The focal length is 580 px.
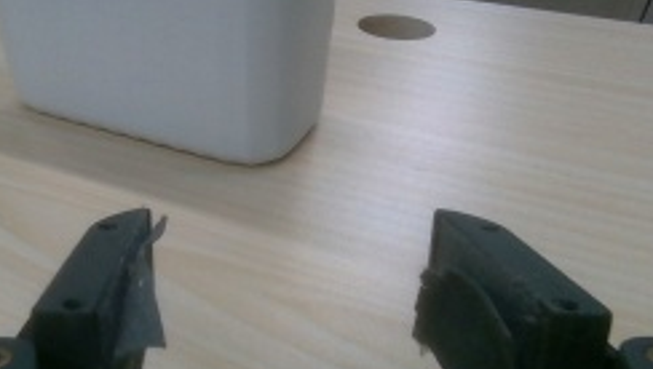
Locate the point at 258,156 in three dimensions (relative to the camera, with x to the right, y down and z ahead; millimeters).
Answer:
(-28, -11, 234)

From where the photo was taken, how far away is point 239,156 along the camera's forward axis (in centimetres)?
23.5

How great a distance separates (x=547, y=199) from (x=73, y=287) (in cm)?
20.3

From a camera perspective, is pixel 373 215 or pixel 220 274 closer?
pixel 220 274

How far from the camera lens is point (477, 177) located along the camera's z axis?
24.7cm

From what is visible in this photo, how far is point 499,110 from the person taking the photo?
300 millimetres

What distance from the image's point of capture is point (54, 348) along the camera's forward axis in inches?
2.55

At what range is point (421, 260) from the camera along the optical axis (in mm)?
201

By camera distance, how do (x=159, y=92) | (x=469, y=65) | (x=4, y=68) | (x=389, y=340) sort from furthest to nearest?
1. (x=469, y=65)
2. (x=4, y=68)
3. (x=159, y=92)
4. (x=389, y=340)

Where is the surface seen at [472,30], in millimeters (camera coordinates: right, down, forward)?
(90, -97, 392)

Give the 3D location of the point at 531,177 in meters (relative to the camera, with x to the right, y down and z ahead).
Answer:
(0.081, -0.002, 0.250)

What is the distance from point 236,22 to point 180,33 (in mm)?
24

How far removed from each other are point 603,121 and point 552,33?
0.119m

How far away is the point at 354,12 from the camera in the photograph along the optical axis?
0.409 meters

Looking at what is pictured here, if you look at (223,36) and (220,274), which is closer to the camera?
(220,274)

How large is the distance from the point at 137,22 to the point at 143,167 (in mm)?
57

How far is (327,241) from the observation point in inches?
8.01

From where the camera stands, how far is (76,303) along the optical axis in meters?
0.067

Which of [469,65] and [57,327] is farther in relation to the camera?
[469,65]

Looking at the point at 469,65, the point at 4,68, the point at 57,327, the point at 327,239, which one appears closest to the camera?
the point at 57,327

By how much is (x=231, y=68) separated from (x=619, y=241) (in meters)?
0.150

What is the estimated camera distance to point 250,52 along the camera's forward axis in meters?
0.207
